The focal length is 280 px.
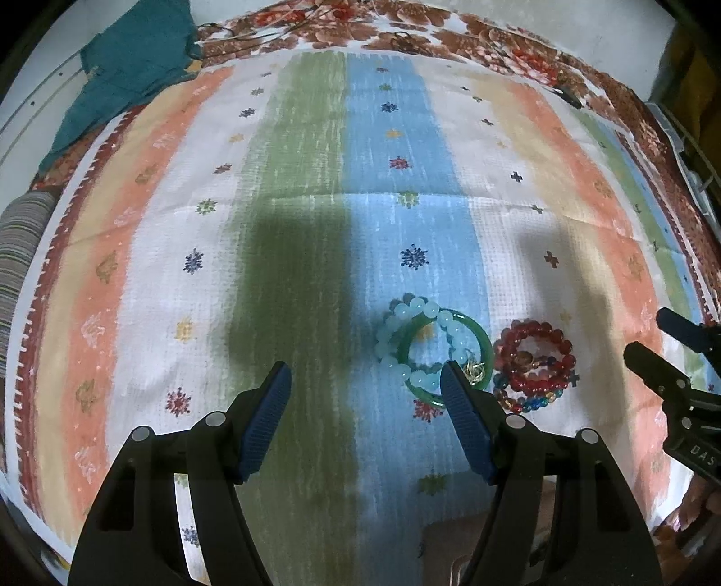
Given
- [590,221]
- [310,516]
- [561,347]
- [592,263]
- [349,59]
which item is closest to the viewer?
[310,516]

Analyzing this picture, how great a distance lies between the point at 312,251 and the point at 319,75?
0.332 meters

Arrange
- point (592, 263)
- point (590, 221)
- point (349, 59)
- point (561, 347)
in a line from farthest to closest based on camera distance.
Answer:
point (349, 59), point (590, 221), point (592, 263), point (561, 347)

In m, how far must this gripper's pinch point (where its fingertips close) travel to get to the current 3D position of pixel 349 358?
0.060

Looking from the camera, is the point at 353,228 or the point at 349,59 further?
the point at 349,59

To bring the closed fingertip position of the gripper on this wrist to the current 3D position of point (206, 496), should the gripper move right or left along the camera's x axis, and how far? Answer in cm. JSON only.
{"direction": "left", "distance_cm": 3.8}

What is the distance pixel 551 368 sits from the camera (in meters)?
0.192

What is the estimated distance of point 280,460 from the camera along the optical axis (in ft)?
0.512

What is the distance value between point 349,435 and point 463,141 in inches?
13.00

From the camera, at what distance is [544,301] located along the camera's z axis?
21.2cm

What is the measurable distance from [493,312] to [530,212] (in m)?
0.131

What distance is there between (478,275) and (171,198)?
313mm

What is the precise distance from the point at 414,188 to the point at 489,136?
0.166 m

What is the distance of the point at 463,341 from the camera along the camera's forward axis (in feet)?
0.652

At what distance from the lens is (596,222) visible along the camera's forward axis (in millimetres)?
259

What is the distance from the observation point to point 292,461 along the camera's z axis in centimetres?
15.7

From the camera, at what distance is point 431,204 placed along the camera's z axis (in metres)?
0.241

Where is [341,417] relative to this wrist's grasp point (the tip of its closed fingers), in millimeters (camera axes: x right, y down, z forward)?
(-16, 45, 42)

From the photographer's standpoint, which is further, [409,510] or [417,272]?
[417,272]

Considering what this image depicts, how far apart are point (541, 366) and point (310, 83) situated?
458 millimetres

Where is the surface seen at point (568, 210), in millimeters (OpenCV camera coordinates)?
(246, -106, 257)

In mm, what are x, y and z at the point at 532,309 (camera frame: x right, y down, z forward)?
(145, 11, 210)

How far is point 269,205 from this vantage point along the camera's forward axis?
0.230 m

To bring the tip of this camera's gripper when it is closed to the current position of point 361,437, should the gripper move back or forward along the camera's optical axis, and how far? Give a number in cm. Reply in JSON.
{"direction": "forward", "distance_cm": 3.8}

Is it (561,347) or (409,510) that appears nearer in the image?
(409,510)

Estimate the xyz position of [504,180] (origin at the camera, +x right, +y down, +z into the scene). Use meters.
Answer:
(0.155, -0.131, 0.263)

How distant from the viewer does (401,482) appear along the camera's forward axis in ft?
0.519
